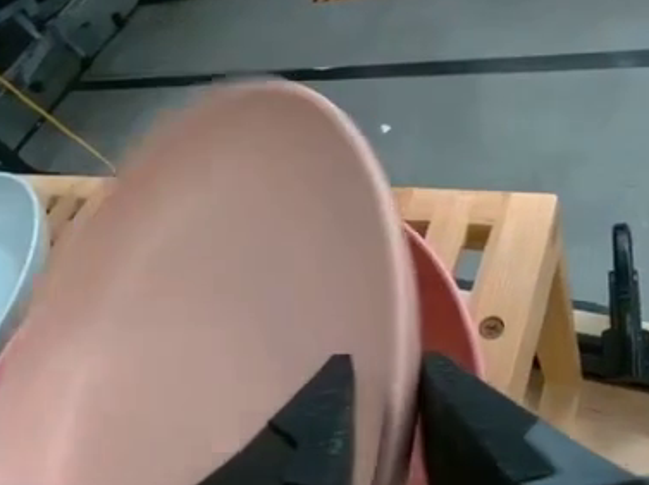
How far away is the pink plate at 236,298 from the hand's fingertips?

79 mm

